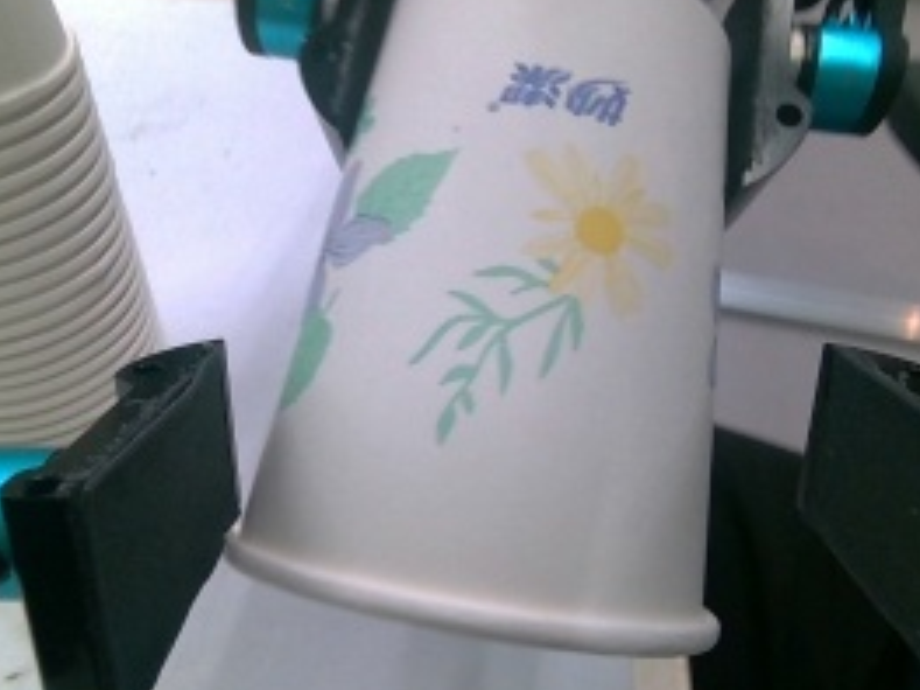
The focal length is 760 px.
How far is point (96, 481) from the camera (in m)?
0.069
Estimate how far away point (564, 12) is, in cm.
9.7
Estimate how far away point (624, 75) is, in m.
0.097
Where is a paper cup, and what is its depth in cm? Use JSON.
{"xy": [480, 502], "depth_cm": 8.4}
